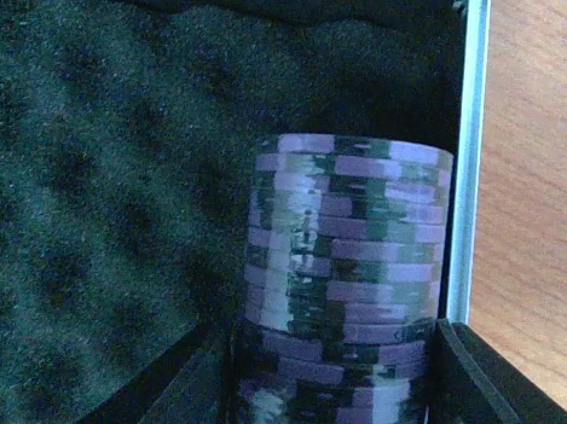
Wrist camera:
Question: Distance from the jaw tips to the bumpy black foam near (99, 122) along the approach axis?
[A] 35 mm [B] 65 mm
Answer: [A]

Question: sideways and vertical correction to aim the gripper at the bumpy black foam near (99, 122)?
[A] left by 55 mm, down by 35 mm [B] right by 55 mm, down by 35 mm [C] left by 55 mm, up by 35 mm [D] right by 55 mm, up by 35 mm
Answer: [C]

